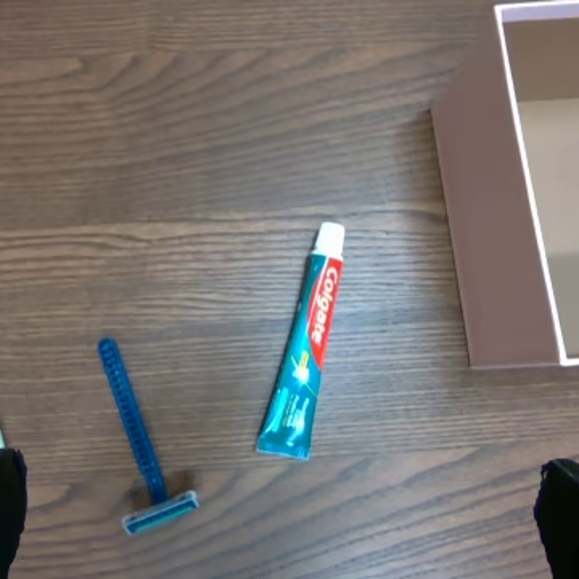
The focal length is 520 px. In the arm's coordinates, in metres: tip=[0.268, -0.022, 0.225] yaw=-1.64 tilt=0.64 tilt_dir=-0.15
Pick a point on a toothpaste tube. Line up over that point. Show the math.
Toothpaste tube: pixel (285, 439)
Spot straight below the gripper: (260, 414)
Offset right in the image ≈ 0.015 m
Offset up in the image ≈ -0.014 m
Image right, in the arm's axes = (cos(yaw), sin(yaw)) = (cos(-1.64), sin(-1.64)) = (-0.069, -0.998)
Image up, in the arm's axes = (-sin(yaw), cos(yaw)) = (0.998, -0.069)
Move = offset right × image right + offset up × image up = 0.015 × (-0.069, -0.998) + (-0.014) × (0.998, -0.069) = (-0.015, -0.014) m
Goal = tip + move = (0.268, -0.022) + (-0.015, -0.014) = (0.253, -0.036) m
Distance to move = √((-0.015)² + (-0.014)²) = 0.021 m
Lined up before moving (within 0.02 m)? 0.021 ≥ 0.02, so no
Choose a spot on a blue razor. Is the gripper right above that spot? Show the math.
Blue razor: pixel (166, 509)
Spot straight below the gripper: (260, 414)
Offset right in the image ≈ -0.054 m
Offset up in the image ≈ -0.052 m
Image right, in the arm's axes = (cos(yaw), sin(yaw)) = (cos(-1.64), sin(-1.64)) = (-0.069, -0.998)
Image up, in the arm's axes = (-sin(yaw), cos(yaw)) = (0.998, -0.069)
Move = offset right × image right + offset up × image up = -0.054 × (-0.069, -0.998) + (-0.052) × (0.998, -0.069) = (-0.048, 0.057) m
Goal = tip + move = (0.268, -0.022) + (-0.048, 0.057) = (0.220, 0.035) m
Distance to move = √((-0.048)² + 0.057²) = 0.075 m
Lined up (within 0.02 m)? 0.075 ≥ 0.02, so no
